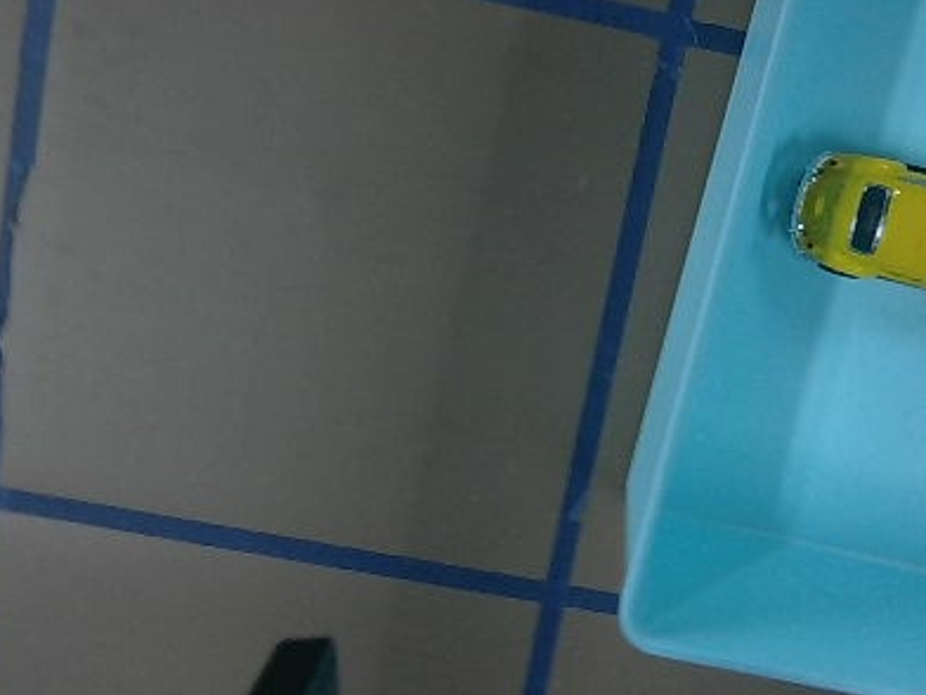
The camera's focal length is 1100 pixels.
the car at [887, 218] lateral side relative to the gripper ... right
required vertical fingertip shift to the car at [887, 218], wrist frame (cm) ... 4.5 up
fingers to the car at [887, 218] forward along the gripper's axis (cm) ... 26.0
